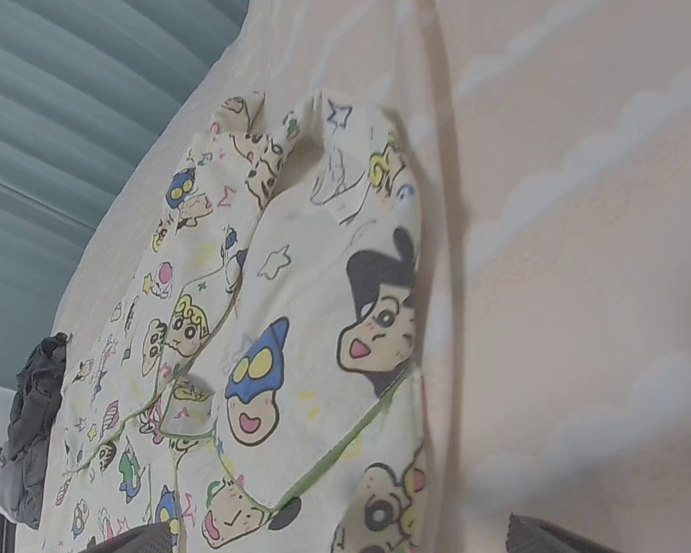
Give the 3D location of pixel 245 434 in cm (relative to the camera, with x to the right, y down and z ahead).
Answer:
(-4.1, 6.3, 13.0)

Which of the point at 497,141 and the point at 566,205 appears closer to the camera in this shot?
the point at 566,205

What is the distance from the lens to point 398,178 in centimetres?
14.0

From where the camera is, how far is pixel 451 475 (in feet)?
0.331

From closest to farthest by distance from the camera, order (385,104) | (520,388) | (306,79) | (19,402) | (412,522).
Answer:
1. (412,522)
2. (520,388)
3. (385,104)
4. (306,79)
5. (19,402)

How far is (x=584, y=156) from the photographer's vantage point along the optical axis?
4.61 inches

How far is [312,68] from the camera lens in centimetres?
26.7

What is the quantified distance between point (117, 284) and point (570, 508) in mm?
655

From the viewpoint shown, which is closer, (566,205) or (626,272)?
(626,272)

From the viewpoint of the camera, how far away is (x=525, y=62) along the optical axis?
14.8 cm

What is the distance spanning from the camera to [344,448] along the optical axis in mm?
118

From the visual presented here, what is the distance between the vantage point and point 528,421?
9.5 centimetres

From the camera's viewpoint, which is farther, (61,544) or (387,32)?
(61,544)

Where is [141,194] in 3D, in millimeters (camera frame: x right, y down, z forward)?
(-489, -216, 791)

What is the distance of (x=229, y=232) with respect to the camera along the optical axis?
25.1 cm

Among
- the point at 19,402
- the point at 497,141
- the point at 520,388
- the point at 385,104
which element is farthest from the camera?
the point at 19,402

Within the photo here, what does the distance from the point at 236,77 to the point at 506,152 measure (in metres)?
0.505

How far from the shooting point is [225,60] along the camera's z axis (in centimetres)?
90.3

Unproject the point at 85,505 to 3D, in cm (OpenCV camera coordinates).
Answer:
(-29.3, 24.1, 27.7)

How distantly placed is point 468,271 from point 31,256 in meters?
2.180

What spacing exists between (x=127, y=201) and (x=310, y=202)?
0.988 meters

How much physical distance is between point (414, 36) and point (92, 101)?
5.409 feet

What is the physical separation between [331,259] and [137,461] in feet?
0.715
